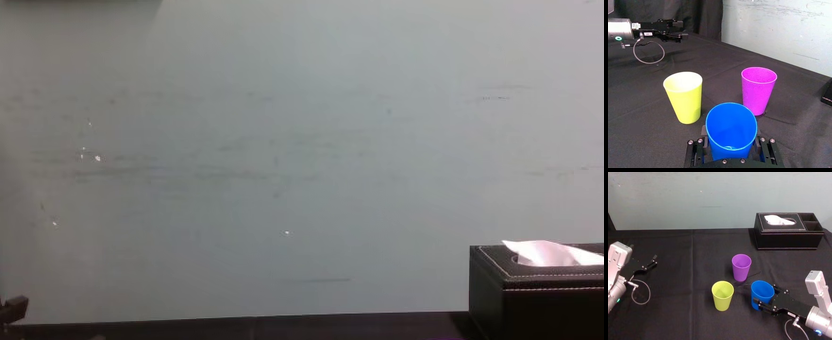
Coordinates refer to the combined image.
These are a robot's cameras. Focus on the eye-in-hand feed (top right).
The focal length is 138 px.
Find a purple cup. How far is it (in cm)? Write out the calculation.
Location: (759, 88)
Edges: (742, 84), (770, 95)
Apparent size = √((770 − 742)² + (95 − 84)²) = 30 px
Actual size ≈ 5.3 cm
Depth = focal length × actual size ÷ apparent size = 138 × 5.3 ÷ 30 = 24.4 cm
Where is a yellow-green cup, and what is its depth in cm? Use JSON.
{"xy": [683, 96], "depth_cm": 20.9}
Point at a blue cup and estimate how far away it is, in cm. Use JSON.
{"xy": [731, 131], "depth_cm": 18.7}
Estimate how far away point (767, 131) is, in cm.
24.5
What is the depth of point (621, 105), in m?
0.298
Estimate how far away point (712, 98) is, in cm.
32.2
